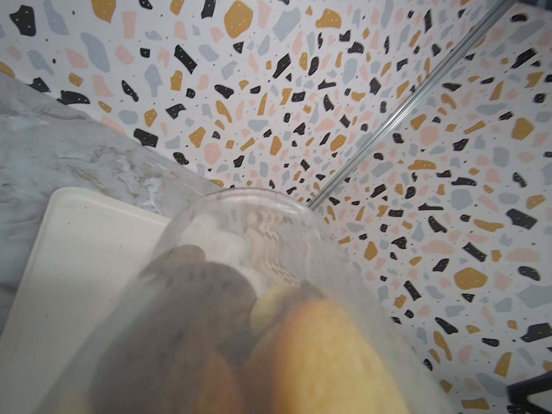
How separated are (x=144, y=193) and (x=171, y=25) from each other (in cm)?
31.9

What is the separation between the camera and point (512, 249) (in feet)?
2.101

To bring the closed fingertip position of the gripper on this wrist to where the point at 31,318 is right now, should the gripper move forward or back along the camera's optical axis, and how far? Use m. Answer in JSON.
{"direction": "forward", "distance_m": 0.067}

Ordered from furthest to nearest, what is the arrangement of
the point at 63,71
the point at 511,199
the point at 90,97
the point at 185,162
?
the point at 511,199, the point at 185,162, the point at 90,97, the point at 63,71

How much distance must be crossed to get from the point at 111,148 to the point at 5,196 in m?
0.208

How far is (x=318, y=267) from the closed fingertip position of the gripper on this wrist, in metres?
0.066

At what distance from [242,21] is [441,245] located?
29.80 inches

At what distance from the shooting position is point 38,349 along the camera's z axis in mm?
152

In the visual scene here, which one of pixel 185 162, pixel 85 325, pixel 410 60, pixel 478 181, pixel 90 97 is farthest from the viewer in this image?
pixel 410 60

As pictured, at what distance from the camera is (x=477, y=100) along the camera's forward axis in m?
0.789

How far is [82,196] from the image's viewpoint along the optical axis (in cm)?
27.4

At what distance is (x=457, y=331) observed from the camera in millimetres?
644

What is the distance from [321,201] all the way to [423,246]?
37.7 centimetres

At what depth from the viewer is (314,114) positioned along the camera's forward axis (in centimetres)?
74.6

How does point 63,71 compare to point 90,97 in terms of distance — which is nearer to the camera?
point 63,71

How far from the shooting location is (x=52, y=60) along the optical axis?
381mm

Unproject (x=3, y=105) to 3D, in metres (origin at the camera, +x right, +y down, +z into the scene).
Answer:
(-0.375, -0.132, 0.283)

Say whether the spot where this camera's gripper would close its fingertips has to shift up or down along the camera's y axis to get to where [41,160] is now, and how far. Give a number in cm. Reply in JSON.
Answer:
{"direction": "up", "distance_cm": 11.0}

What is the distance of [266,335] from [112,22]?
56.0 centimetres

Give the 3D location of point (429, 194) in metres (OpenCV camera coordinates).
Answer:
(0.469, -0.033, 0.780)

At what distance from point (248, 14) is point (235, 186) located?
1.380 feet

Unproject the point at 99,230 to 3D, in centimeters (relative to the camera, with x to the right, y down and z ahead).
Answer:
(-21.8, 2.7, 26.1)

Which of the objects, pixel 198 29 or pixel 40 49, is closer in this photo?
pixel 40 49

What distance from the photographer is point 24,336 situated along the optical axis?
0.151 meters

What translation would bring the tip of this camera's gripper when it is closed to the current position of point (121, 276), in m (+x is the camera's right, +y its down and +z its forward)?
(-0.166, 0.021, 0.151)

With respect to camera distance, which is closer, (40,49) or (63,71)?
(40,49)

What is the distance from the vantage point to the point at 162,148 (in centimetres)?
57.3
